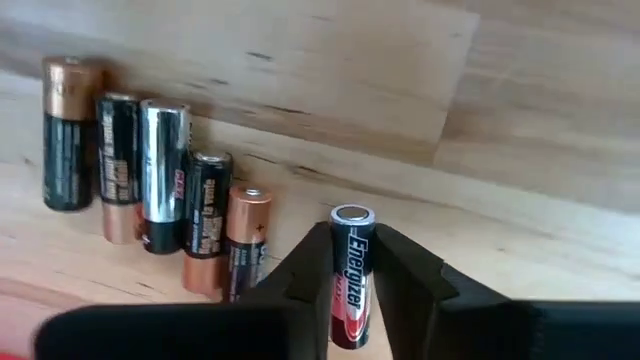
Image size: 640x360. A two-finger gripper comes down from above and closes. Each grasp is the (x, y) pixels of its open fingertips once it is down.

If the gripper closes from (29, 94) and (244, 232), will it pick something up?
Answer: No

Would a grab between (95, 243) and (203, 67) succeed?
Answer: Yes

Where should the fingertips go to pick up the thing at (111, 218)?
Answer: [[40, 159], [293, 228]]

